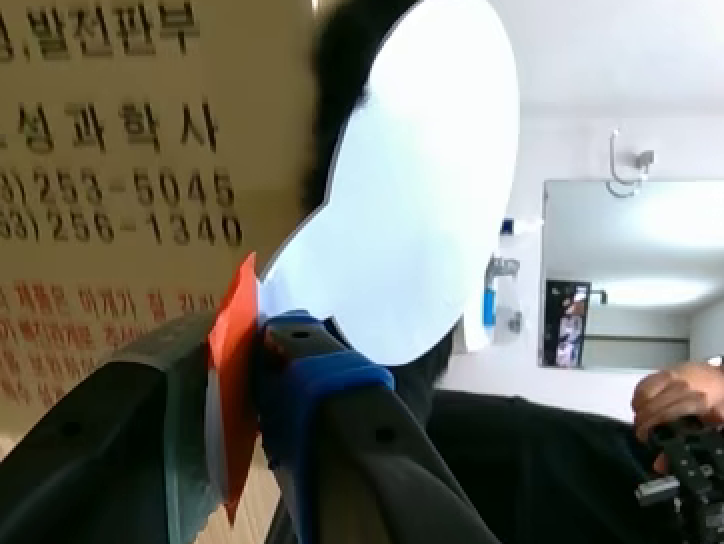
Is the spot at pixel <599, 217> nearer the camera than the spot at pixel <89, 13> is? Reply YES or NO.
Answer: NO.
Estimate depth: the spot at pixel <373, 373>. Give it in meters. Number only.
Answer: 0.10
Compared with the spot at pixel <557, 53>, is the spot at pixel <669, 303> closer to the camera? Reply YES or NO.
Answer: NO.
